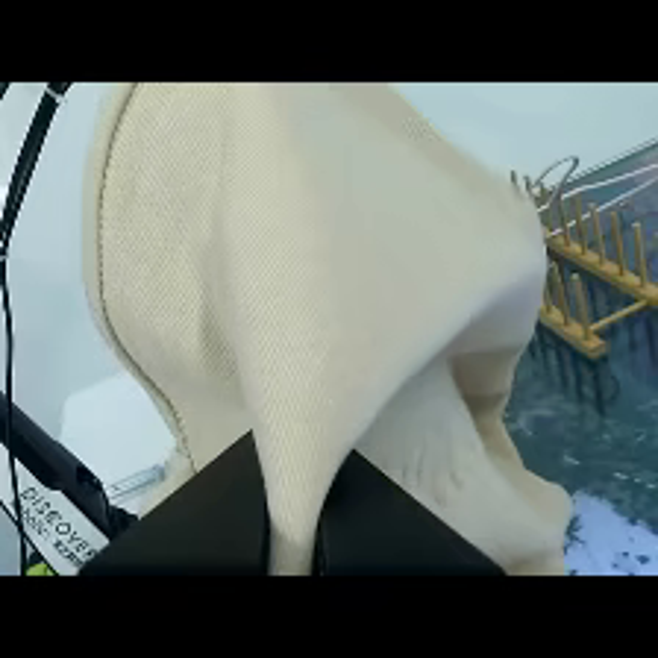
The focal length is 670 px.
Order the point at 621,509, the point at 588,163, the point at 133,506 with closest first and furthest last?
1. the point at 621,509
2. the point at 133,506
3. the point at 588,163

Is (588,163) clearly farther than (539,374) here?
Yes

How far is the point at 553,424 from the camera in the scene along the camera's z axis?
0.703 metres

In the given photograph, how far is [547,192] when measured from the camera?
1.141m

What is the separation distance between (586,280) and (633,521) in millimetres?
418

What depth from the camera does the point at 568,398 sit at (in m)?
0.727

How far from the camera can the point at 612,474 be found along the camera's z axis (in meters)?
0.623

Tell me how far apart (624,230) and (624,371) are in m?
0.325

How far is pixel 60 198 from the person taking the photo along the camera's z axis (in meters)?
1.015

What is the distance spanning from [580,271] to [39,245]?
797 millimetres

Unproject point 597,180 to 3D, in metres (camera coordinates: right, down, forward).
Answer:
(0.519, -0.301, 1.120)

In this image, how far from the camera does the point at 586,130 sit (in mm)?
1175

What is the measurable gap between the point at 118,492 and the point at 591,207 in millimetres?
827

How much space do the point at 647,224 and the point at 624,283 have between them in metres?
0.154

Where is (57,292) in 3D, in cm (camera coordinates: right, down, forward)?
(-36.8, -11.3, 108.7)

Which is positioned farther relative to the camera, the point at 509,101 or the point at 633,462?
the point at 509,101

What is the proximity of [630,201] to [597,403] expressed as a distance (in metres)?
0.470

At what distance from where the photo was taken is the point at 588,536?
58.1 centimetres

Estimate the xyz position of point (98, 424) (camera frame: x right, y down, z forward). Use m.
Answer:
(-0.300, 0.100, 1.081)

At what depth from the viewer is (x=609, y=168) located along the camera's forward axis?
3.737ft

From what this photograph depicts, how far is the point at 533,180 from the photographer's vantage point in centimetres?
118.9

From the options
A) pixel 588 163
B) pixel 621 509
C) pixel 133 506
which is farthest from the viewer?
pixel 588 163

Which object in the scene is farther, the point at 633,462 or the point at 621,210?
the point at 621,210
